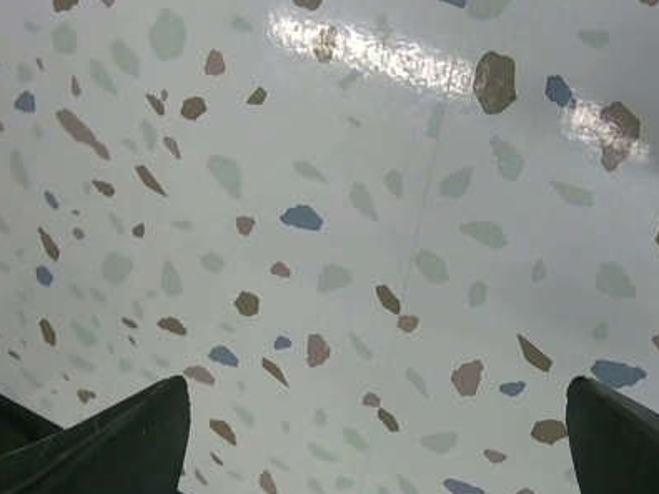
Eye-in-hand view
Work out which of the point at (426, 235) and the point at (366, 403) is closer to the camera.
Answer: The point at (426, 235), I think.
What is the Euclidean distance between the point at (366, 403) and the point at (358, 341)? Roughly is fine.
Answer: roughly 3cm
Less than 19cm from the camera: is that where the point at (238, 185) is? (Y/N)
Answer: N.
distance from camera to the point at (458, 458)? Roughly is fine.
Answer: It's roughly 29cm from the lens.
